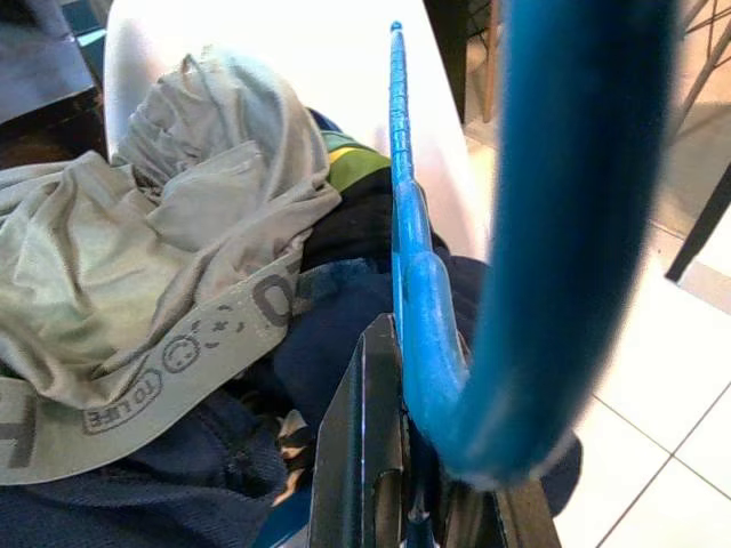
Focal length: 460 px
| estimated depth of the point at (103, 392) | 0.158 m |
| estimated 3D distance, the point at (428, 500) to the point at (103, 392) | 0.135 m |
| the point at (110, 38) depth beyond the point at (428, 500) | 0.286 m |
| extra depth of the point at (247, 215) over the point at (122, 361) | 0.047 m |
